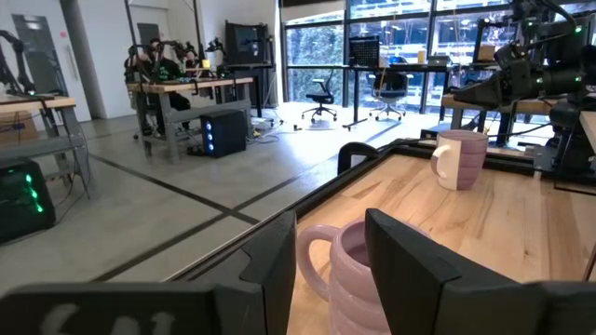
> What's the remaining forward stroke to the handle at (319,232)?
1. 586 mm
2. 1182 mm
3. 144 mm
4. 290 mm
3. 144 mm
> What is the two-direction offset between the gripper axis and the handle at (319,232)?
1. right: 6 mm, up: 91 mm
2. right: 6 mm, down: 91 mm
2. right: 6 mm, down: 91 mm
